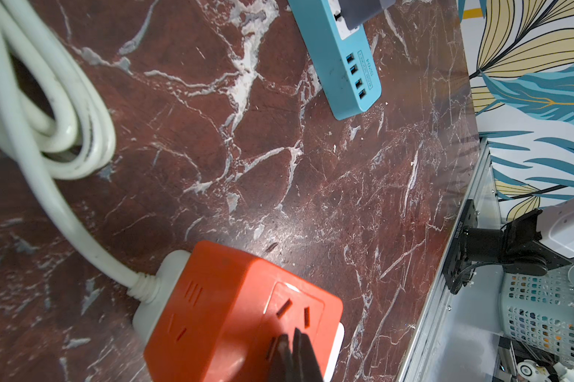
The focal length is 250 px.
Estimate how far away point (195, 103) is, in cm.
16.3
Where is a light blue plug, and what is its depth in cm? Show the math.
Position in the image: (343, 62)
Opposite edges: (308, 52), (363, 30)
Size in pixels = sqrt((363 - 308)**2 + (52 - 30)**2) = 59 px
Real size ~ 5.6 cm
Distance from the camera = focal length * real size / size in pixels = 250 * 5.6 / 59 = 23.7 cm
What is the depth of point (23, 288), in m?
0.113
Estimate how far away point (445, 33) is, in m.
0.462
